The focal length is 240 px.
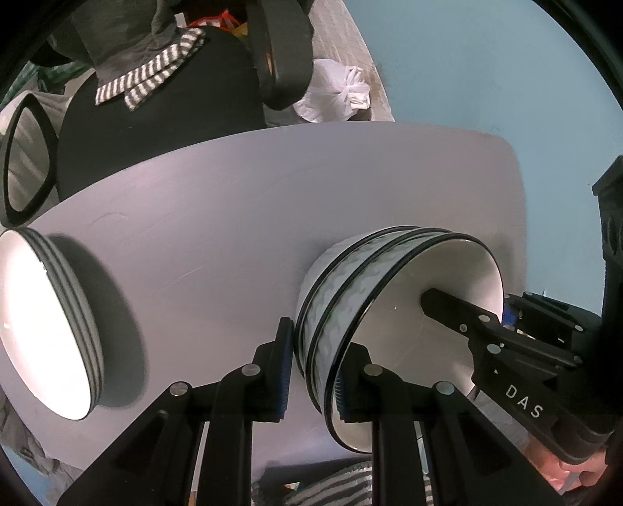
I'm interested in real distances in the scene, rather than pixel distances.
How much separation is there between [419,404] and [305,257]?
123 mm

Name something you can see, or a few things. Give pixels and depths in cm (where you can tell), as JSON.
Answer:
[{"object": "white plastic bag", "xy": [334, 97], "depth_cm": 45.8}, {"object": "grey table", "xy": [233, 202], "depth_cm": 15.2}, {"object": "wall", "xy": [486, 70]}, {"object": "black office chair", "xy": [155, 116], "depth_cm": 29.6}]

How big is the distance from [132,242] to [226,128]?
283 mm

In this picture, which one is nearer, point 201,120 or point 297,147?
point 297,147

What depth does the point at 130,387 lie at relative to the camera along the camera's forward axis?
14.9 cm

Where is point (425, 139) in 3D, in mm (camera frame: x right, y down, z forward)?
(103, -110, 177)

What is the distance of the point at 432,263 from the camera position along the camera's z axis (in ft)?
0.389

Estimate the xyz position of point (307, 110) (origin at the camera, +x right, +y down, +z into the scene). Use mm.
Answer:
(-7, -367, 496)

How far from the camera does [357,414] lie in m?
0.063

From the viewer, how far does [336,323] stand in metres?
0.078

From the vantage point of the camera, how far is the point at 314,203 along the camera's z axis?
164 mm

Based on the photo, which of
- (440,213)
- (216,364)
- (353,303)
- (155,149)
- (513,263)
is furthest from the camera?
(155,149)

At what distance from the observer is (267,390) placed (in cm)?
7.2

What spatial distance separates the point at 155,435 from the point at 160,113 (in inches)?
17.95

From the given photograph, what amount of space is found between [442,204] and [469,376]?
14.8cm

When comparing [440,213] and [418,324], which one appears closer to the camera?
[418,324]

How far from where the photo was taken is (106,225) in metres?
0.129

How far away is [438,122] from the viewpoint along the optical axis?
0.333 m
